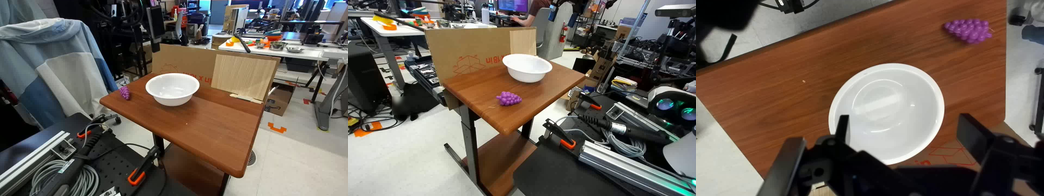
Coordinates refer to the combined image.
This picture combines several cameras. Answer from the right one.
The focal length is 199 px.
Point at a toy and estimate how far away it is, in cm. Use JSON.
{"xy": [969, 30], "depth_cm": 35.7}
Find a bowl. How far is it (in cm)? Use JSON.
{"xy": [924, 114], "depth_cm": 40.6}
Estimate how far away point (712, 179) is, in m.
1.455
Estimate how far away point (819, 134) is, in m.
0.456
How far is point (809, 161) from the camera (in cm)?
10.7
